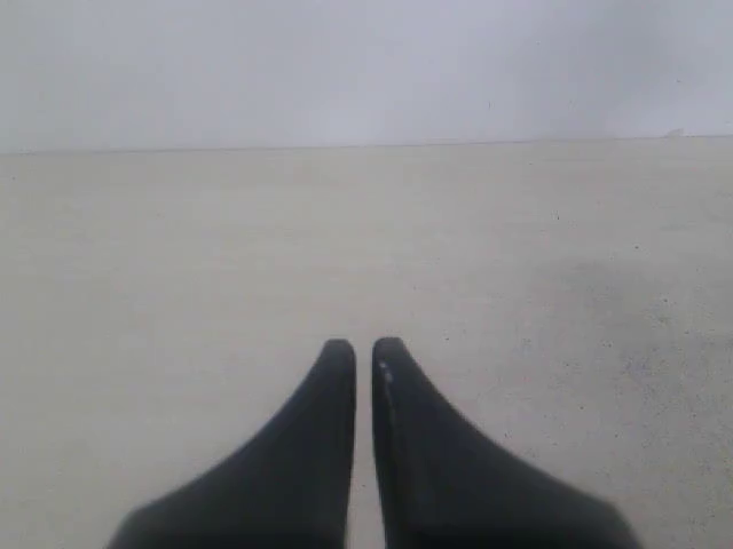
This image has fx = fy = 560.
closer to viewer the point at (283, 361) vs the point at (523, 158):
The point at (283, 361)
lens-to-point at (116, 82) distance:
59 centimeters
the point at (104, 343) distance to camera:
38 centimeters
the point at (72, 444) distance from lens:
32 centimeters
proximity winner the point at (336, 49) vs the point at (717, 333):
The point at (717, 333)
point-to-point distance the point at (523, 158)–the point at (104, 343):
42 centimeters
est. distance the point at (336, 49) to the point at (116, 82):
23 centimeters
